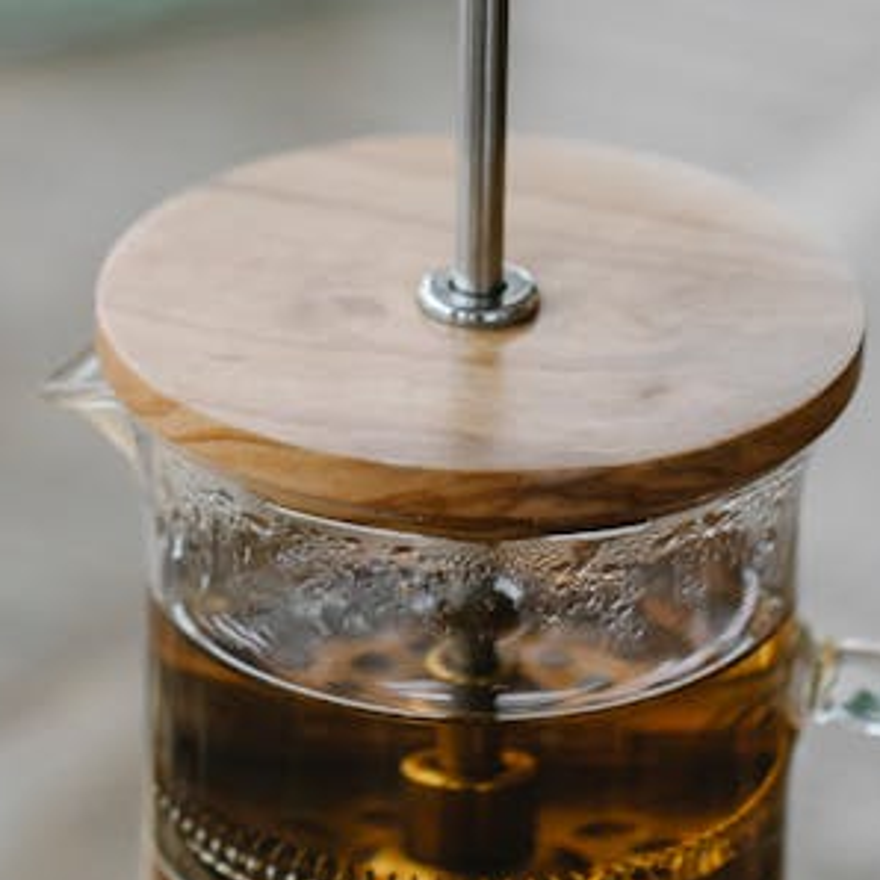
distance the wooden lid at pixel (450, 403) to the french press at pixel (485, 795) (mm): 51
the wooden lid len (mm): 90
